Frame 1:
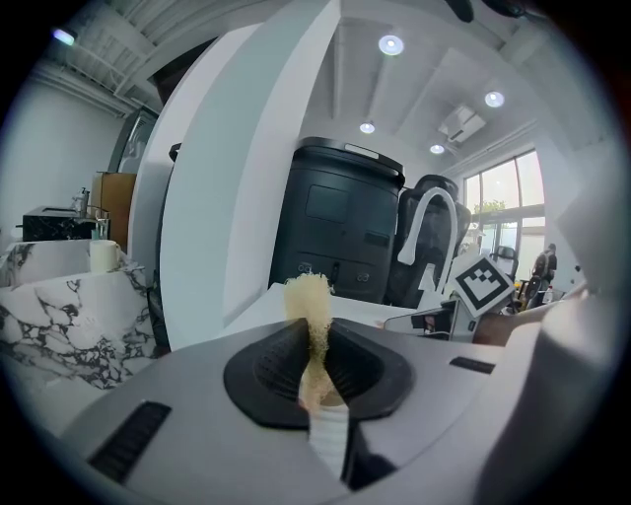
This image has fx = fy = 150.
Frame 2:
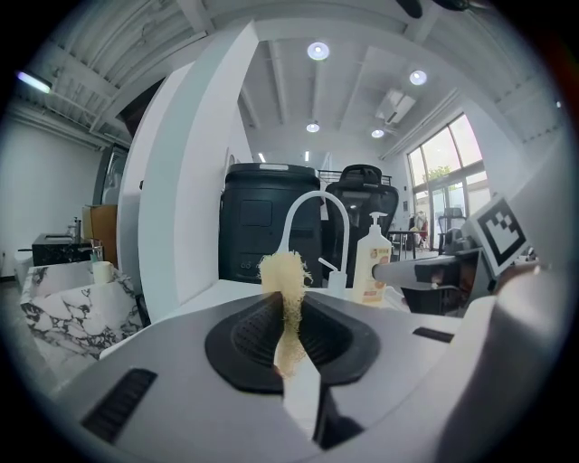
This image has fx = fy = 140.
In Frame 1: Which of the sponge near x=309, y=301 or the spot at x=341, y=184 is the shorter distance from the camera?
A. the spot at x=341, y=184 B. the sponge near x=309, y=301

B

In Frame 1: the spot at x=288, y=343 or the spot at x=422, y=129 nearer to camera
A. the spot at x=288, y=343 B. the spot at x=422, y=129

A

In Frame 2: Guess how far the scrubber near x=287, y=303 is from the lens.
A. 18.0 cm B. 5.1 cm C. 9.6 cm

C

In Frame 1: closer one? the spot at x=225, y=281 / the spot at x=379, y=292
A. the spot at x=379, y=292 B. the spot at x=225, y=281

B

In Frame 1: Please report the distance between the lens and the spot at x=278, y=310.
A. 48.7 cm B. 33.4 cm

B

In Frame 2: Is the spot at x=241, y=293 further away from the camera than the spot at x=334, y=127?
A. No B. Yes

A

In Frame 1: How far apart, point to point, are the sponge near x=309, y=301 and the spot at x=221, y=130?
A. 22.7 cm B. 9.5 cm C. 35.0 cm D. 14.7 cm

C

